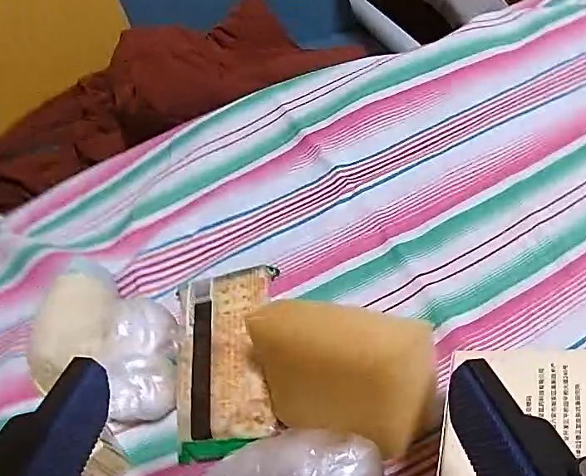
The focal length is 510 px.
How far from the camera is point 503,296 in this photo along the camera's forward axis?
0.799ft

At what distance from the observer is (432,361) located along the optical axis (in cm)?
19.3

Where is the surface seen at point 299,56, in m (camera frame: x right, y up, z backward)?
(0.006, 0.160, -0.433)

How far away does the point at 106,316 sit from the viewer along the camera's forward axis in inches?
10.11

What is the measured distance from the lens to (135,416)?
237 mm

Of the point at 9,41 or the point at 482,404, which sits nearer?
the point at 482,404

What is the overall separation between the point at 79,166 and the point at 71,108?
0.13 m

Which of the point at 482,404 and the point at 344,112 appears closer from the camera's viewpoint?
the point at 482,404

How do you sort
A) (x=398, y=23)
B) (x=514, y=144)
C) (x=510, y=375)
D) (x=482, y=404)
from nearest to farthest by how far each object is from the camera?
(x=482, y=404), (x=510, y=375), (x=514, y=144), (x=398, y=23)

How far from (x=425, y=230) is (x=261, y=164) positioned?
0.422ft

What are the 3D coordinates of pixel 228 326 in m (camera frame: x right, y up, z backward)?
(-0.033, -0.045, -0.257)

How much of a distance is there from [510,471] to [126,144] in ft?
2.01

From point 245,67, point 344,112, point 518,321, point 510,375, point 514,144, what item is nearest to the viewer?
point 510,375

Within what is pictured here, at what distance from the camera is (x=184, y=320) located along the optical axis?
268 millimetres

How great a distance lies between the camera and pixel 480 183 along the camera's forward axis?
29.5 centimetres

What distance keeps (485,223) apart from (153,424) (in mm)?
211

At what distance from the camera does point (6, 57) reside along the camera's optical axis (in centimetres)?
76.7

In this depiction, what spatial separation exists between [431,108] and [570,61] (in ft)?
0.43

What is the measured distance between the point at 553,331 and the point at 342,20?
779 mm

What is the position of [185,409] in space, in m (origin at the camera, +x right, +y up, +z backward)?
(-0.051, -0.083, -0.234)

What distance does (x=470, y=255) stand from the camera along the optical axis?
0.27 meters

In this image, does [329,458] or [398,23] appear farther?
[398,23]

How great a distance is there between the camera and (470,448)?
96mm
